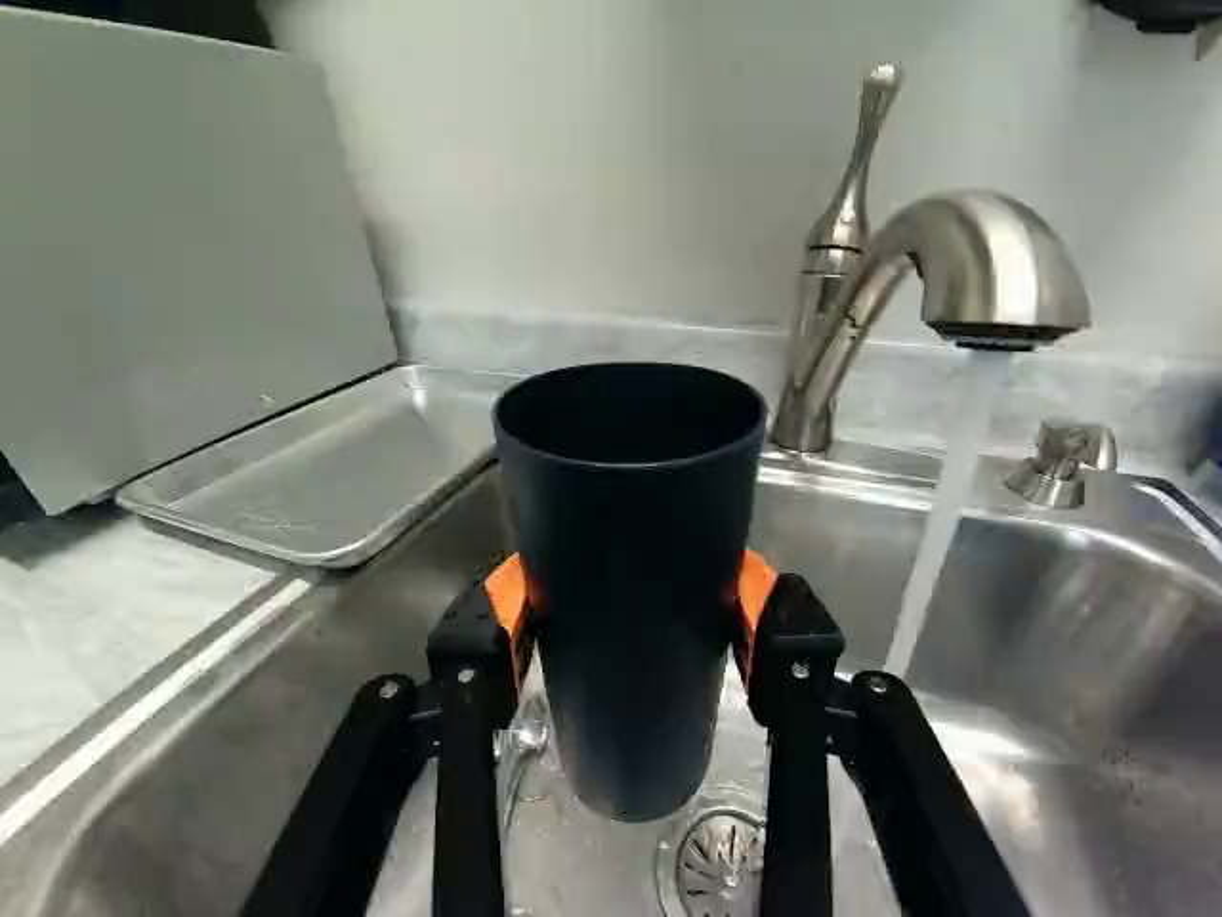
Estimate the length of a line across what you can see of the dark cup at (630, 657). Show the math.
Real size ≈ 17.7 cm
Edges: (630, 363), (630, 820)
Size in the image = 820 − 363 = 457 px
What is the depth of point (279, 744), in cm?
25.1
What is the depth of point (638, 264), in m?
0.480
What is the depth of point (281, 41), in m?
0.472
